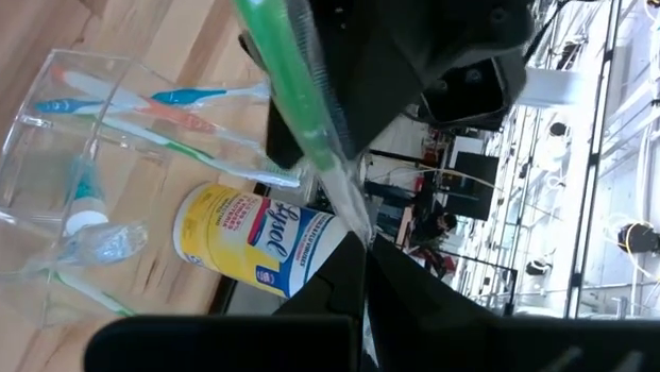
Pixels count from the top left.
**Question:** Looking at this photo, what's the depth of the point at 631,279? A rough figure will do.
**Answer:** Depth: 336 cm.

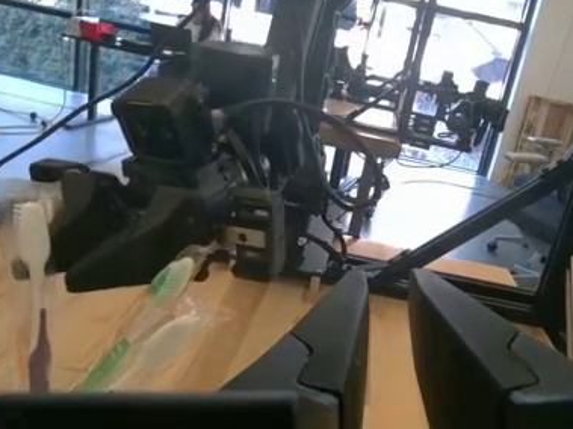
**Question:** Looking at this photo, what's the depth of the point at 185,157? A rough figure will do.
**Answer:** Depth: 32 cm.

